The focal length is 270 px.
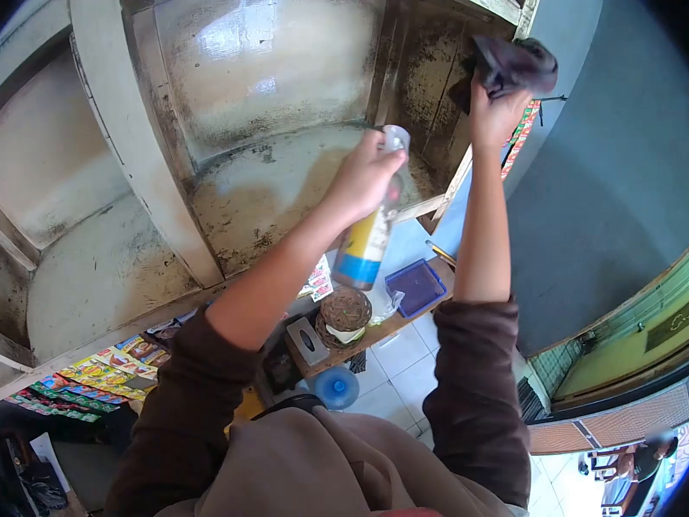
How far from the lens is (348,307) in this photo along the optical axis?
131.4 cm

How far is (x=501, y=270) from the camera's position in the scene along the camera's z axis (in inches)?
10.95

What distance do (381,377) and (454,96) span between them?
189.4 cm

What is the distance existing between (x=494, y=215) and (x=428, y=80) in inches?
10.32

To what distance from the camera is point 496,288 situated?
0.276m

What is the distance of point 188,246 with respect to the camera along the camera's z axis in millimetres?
218

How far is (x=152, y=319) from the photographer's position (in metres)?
0.267

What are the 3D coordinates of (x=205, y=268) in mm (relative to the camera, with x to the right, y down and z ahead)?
(-147, 10, 254)

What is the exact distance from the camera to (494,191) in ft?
0.914

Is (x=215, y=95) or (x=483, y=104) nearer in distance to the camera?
(x=483, y=104)

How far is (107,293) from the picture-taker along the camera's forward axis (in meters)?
0.253

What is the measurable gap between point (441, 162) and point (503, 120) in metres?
0.162

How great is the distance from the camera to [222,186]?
1.202ft

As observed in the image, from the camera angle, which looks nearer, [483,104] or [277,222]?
[483,104]

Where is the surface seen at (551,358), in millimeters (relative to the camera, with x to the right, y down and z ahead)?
(2303, 1060, 2091)

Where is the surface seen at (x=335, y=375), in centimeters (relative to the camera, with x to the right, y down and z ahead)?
(-5.0, 69.5, 146.5)

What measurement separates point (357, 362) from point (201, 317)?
1825 mm

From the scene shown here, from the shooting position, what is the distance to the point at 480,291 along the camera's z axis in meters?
0.280

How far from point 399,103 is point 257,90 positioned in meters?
0.266

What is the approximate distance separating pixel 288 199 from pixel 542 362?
2923mm
